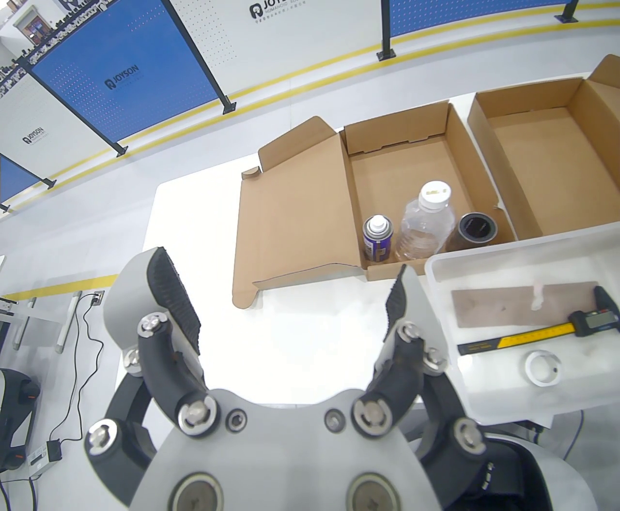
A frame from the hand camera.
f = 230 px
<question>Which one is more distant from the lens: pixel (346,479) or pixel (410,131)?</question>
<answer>pixel (410,131)</answer>
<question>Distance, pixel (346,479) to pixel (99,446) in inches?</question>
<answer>2.7</answer>
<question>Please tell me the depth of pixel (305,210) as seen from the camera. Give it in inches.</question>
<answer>18.3</answer>
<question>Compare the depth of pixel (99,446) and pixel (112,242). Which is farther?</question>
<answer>pixel (112,242)</answer>
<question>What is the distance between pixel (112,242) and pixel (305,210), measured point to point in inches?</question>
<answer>85.0</answer>
